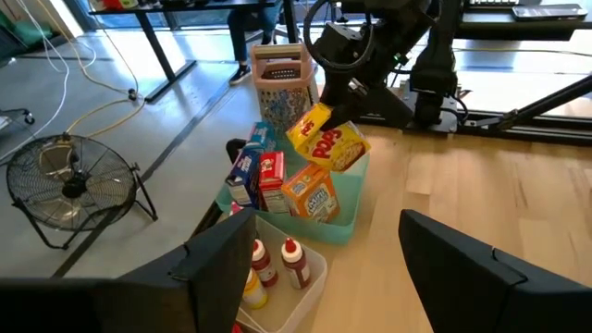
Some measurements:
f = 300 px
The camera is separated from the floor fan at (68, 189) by 1.49 meters.
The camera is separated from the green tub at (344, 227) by 0.49 meters.
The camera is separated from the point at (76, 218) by 1.59 meters.
